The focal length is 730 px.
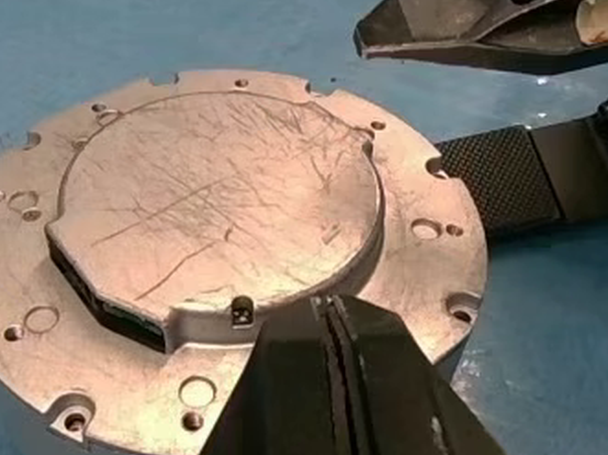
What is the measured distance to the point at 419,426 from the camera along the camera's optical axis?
0.07 m

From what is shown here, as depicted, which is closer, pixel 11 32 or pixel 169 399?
pixel 169 399

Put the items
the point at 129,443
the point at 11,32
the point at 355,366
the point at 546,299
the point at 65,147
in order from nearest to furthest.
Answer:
the point at 355,366
the point at 129,443
the point at 65,147
the point at 546,299
the point at 11,32

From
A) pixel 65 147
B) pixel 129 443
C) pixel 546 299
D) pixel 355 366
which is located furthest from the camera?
pixel 546 299

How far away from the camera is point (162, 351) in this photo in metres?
0.11

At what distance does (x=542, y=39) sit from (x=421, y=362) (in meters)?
0.07

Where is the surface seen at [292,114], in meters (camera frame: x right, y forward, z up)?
(-0.002, 0.143, 0.022)

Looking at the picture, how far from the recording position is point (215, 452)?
0.07m

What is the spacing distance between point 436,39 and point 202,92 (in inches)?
1.92

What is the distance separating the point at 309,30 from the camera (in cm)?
28.4

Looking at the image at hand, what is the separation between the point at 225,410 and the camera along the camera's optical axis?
76mm

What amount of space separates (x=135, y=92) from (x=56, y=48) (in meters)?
0.12

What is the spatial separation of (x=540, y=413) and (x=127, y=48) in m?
0.19

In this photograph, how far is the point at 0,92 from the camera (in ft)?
0.77

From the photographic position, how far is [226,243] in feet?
0.39

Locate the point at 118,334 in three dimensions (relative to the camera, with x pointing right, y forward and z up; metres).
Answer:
(-0.030, 0.115, -0.017)

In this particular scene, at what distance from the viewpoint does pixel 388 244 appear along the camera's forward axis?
0.422 ft

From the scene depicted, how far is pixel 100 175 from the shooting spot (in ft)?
0.42

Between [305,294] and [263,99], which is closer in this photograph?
[305,294]

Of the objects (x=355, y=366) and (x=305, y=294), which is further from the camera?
(x=305, y=294)

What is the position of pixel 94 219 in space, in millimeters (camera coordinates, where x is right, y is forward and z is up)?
(-36, 122, 1)

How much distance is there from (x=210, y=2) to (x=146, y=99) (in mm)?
155

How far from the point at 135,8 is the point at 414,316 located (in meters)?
0.21
